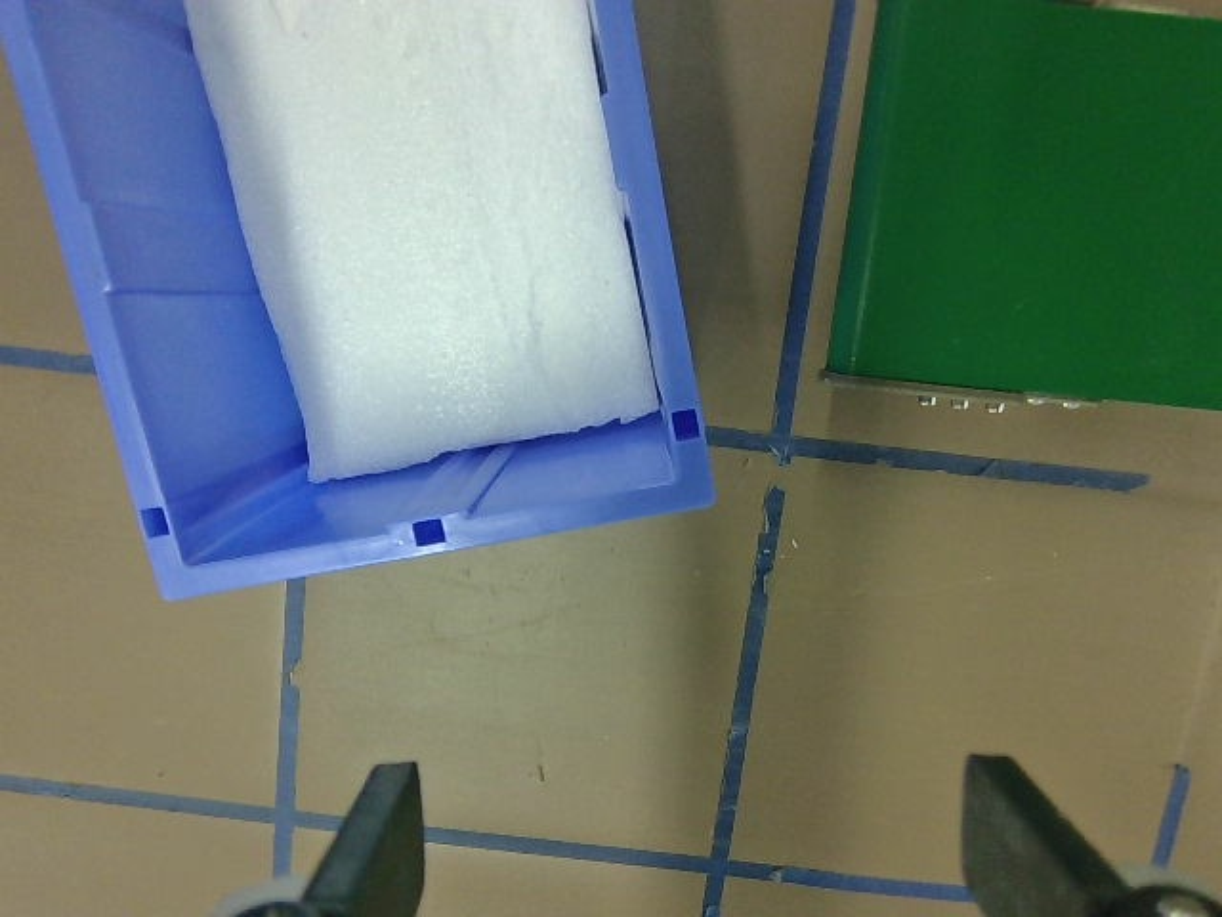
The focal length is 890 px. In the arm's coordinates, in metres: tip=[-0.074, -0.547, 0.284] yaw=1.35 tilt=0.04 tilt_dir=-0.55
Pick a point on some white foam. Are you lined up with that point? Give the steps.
White foam: pixel (417, 151)
Where the gripper would land: (651, 490)
Gap right in the image ≈ -0.102 m
Gap up in the image ≈ 0.161 m
Image right, in the arm's axes = (cos(yaw), sin(yaw)) = (cos(1.35), sin(1.35)) = (0.219, 0.976)
Image up, in the arm's axes = (-sin(yaw), cos(yaw)) = (-0.976, 0.219)
Move = gap right × image right + gap up × image up = -0.102 × (0.219, 0.976) + 0.161 × (-0.976, 0.219) = (-0.179, -0.064) m
New position = tip + move = (-0.074, -0.547) + (-0.179, -0.064) = (-0.253, -0.611) m
Distance to move = √((-0.179)² + (-0.064)²) = 0.190 m
Lined up (within 0.02 m)? 0.190 ≥ 0.02, so no
